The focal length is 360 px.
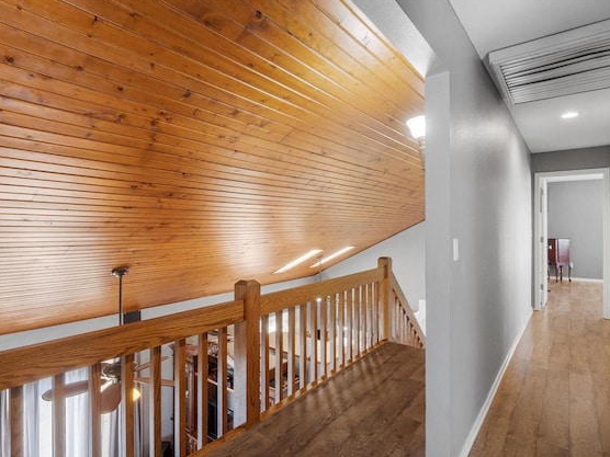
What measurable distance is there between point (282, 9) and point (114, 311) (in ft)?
14.6

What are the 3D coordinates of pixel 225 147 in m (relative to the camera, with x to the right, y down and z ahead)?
(-0.51, -0.51, 2.24)

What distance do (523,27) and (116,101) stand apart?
7.05 feet

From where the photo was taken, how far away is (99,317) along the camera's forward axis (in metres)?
4.63

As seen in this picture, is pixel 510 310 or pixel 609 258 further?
pixel 609 258

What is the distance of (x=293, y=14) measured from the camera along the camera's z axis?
154 centimetres

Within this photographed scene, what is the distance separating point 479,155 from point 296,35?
50.3 inches

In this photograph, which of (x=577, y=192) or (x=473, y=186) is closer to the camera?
(x=473, y=186)

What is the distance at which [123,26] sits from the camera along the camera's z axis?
1.34m

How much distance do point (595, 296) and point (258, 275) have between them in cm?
551

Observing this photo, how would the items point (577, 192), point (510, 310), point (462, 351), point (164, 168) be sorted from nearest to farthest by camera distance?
point (462, 351)
point (164, 168)
point (510, 310)
point (577, 192)

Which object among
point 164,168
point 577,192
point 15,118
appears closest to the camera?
point 15,118

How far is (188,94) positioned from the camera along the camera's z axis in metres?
1.75

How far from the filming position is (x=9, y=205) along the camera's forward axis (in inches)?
78.3

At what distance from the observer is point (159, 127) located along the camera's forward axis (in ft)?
6.17

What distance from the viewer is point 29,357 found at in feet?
3.49

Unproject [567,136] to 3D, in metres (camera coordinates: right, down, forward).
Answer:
(3.06, -1.08, 4.23)

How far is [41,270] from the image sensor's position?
2865 millimetres

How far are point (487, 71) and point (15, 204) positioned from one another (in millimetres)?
3031

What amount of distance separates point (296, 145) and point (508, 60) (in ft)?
4.62

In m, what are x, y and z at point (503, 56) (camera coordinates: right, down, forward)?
(1.19, -1.04, 2.17)

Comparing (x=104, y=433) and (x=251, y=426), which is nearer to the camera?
(x=251, y=426)

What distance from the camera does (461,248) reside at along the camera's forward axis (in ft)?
5.80
